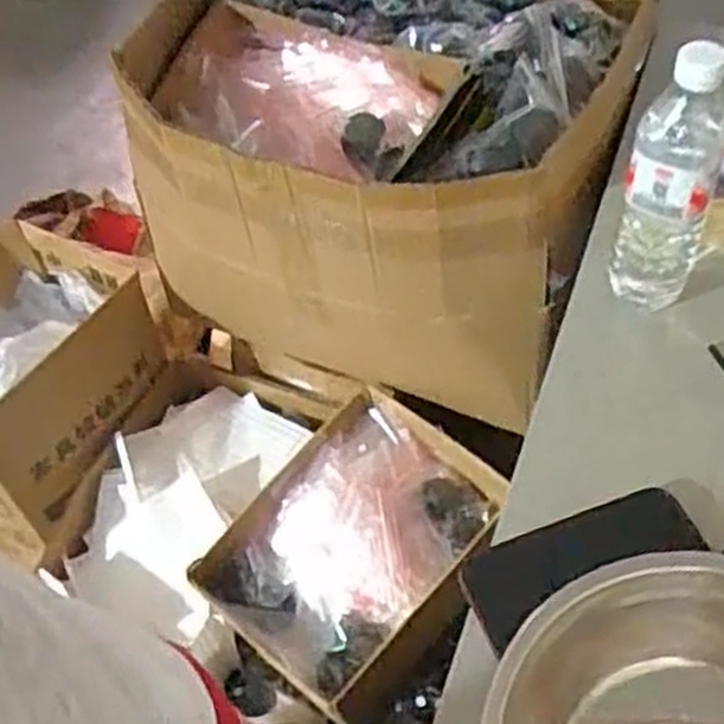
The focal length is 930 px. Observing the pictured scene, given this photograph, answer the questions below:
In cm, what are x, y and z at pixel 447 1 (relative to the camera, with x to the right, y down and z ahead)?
(9.8, -41.4, 107.5)

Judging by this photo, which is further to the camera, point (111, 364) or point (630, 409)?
point (111, 364)

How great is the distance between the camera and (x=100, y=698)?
299mm

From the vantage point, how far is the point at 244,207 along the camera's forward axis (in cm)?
97.2

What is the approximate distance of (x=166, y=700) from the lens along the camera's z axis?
332mm

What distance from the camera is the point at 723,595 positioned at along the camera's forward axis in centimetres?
55.6

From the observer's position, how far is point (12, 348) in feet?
3.693

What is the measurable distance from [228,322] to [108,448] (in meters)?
0.231

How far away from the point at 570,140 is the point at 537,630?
1.529 feet

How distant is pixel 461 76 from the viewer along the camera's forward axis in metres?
0.925

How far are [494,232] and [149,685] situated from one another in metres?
0.637

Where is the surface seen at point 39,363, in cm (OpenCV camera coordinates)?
(-39.0, 0.2, 112.7)

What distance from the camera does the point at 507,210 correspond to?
2.771 feet

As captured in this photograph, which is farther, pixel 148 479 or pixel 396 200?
pixel 148 479

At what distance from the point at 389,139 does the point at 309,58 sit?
16.9cm

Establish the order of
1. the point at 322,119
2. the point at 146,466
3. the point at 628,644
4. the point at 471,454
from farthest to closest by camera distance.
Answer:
the point at 146,466, the point at 471,454, the point at 322,119, the point at 628,644

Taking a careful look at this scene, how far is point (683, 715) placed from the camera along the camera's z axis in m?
0.578

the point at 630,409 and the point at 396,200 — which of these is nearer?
the point at 630,409

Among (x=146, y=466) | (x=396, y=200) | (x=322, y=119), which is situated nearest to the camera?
(x=396, y=200)

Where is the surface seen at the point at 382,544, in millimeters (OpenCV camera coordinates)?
(23, 208, 1058)

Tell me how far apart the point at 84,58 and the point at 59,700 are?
266.4 cm

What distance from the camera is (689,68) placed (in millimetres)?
616

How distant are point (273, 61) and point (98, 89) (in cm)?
165.3
